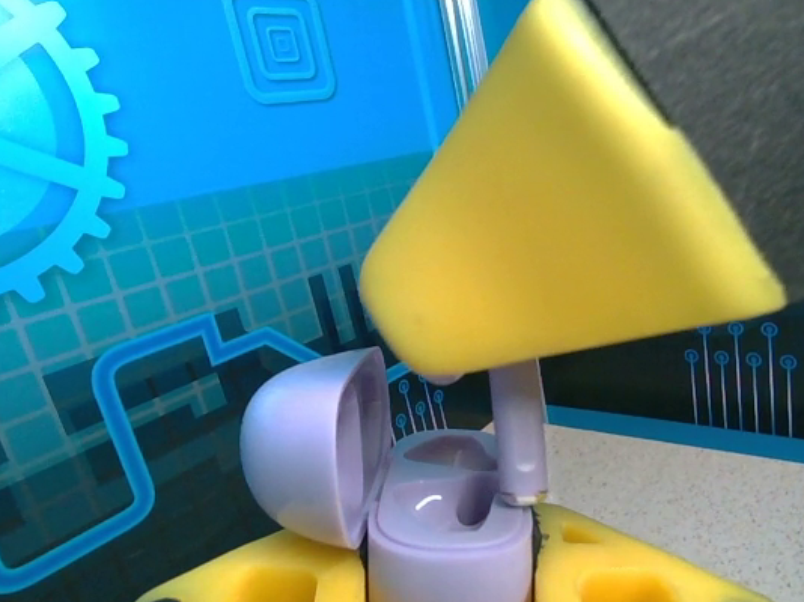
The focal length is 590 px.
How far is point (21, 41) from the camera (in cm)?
44.1
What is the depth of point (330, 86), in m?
0.651
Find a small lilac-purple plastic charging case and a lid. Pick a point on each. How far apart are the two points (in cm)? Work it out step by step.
Small lilac-purple plastic charging case: at (449, 548), depth ≈ 6.2 cm
Lid: at (315, 432), depth ≈ 6.5 cm
Offset across the image ≈ 1.9 cm
Depth offset = 6.5 - 6.2 = 0.3 cm
Distance = sqrt(offset across the image^2 + depth offset^2) = sqrt(1.9^2 + 0.3^2) = 1.9 cm
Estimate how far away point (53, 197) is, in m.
0.458
